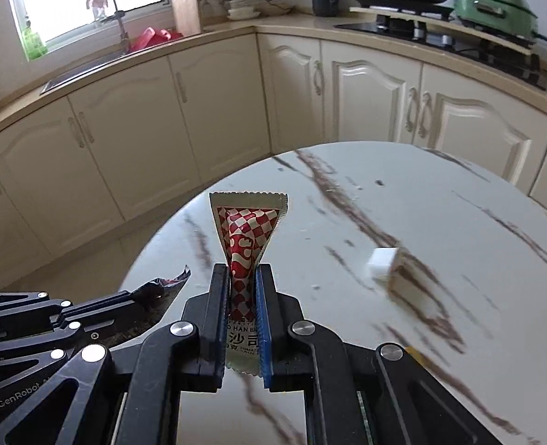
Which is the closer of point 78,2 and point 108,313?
point 108,313

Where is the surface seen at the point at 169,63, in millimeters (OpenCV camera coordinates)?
(-405, -638, 966)

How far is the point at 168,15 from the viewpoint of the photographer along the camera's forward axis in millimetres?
1223

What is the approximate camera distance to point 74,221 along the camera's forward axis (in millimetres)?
1078

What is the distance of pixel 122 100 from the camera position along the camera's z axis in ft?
3.064

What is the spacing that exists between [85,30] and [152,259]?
5.336 ft

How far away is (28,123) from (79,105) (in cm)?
22.3

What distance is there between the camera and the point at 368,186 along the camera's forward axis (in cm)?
34.9

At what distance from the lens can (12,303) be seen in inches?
4.17

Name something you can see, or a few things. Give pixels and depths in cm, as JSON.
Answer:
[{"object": "red-and-white checked sauce sachet", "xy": [244, 235], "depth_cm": 12.0}]

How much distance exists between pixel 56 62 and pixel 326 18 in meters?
1.440

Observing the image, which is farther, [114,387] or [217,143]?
[217,143]

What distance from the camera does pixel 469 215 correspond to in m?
0.298

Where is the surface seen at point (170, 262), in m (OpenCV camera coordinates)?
(-0.107, 0.044, 0.285)

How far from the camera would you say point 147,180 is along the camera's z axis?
47.92 inches

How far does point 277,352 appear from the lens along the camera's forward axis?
0.074 meters

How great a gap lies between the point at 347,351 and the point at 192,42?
1.230m

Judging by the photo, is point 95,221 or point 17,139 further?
point 95,221
